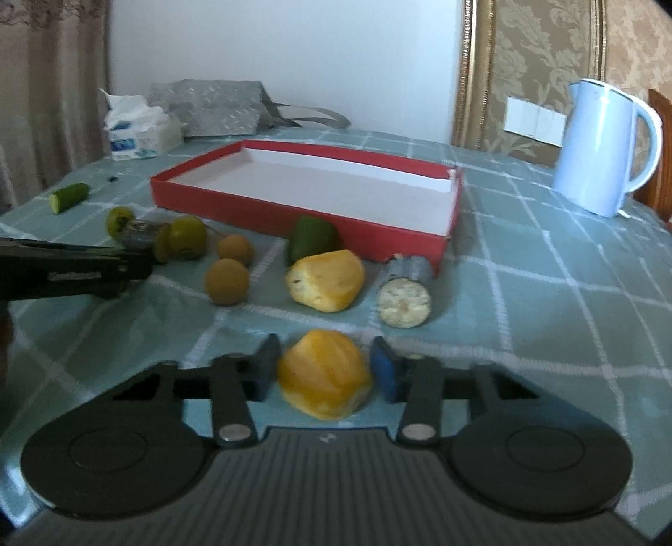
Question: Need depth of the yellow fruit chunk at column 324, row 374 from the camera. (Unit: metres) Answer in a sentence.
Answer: In this image, the depth of the yellow fruit chunk at column 324, row 374 is roughly 0.130 metres.

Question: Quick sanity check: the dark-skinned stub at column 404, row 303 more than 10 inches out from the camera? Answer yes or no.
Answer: no

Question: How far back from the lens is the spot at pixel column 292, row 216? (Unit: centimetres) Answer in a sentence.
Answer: The spot at pixel column 292, row 216 appears at a camera distance of 24.2 centimetres.

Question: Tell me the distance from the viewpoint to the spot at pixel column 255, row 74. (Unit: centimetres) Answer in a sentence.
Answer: The estimated depth of the spot at pixel column 255, row 74 from the camera is 77.8 centimetres.

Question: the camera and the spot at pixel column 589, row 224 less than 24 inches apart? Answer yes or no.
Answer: yes

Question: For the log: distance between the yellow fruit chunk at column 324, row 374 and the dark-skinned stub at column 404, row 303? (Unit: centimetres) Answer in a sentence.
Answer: Measured in 3D, the distance from the yellow fruit chunk at column 324, row 374 to the dark-skinned stub at column 404, row 303 is 7.3 centimetres.

